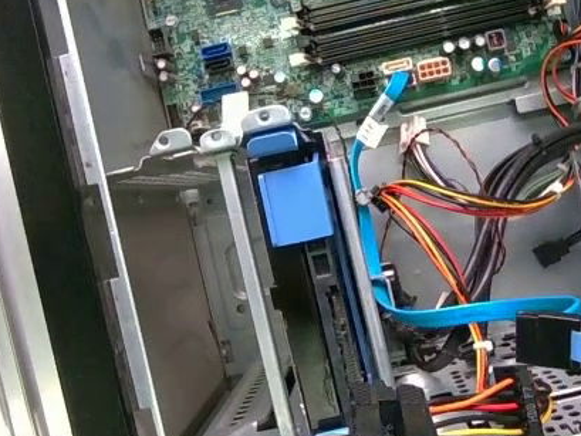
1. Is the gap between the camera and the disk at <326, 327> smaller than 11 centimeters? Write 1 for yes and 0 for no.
0
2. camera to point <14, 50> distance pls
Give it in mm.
190 millimeters
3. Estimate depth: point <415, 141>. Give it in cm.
32.0 centimeters
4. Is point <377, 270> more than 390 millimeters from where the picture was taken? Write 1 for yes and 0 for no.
0
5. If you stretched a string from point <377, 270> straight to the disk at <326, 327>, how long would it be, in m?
0.073 meters
